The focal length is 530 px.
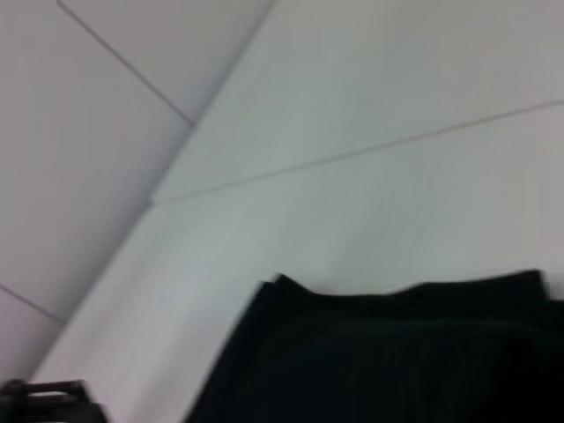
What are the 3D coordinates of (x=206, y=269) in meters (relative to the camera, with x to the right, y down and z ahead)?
(-0.088, 0.061, 0.579)

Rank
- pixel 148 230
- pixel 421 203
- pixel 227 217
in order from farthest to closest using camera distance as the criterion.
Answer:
pixel 148 230 → pixel 227 217 → pixel 421 203

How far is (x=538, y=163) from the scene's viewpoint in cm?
35.1

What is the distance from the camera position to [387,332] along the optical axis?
0.326 meters

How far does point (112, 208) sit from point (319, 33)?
43.2 cm

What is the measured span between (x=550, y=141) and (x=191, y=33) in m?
0.762

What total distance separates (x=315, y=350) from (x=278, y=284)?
0.097 metres

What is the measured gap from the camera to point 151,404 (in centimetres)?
48.7

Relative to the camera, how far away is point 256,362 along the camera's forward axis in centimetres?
40.1

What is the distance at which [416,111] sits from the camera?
1.598 feet

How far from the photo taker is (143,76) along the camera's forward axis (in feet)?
3.006

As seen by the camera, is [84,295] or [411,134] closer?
[411,134]

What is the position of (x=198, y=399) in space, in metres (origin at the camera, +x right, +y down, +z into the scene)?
(-0.070, 0.148, 0.426)

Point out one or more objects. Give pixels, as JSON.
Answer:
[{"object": "black shirt", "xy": [397, 353]}]

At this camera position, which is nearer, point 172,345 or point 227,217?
point 172,345

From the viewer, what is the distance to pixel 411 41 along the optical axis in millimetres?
578

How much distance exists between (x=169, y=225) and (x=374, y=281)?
42.2 cm

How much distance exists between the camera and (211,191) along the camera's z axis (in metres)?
0.711
